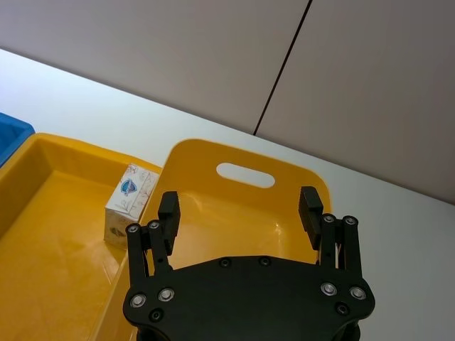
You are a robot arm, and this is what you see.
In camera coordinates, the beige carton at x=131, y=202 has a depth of 11 inches.
